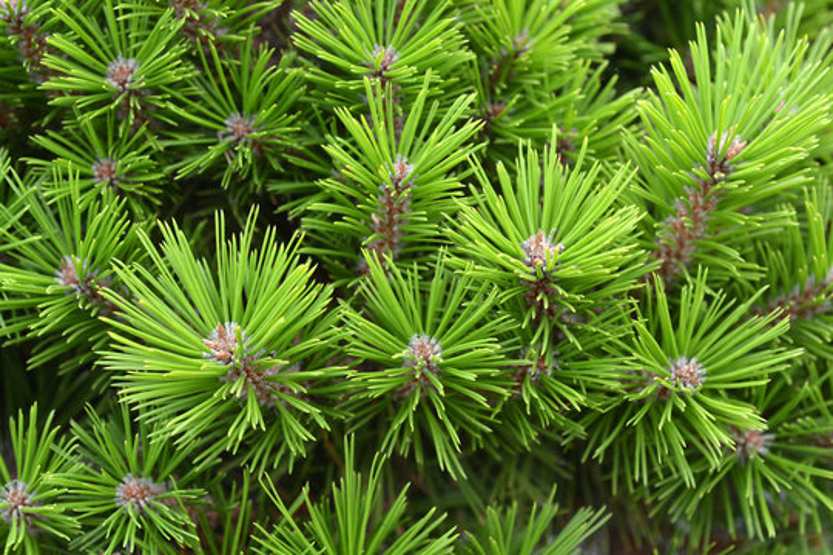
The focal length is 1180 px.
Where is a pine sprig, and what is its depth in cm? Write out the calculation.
Position in the image: (224, 341)
Edge pixels: (141, 239), (326, 427)
Apparent size = √((326 - 141)² + (427 - 239)²) = 264 px
Real size ≈ 10.0 cm
Distance from the camera = focal length × real size / apparent size = 1180 × 10.0 / 264 = 44.7 cm
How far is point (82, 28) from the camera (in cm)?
49.5
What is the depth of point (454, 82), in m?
0.519
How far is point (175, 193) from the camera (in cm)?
53.4
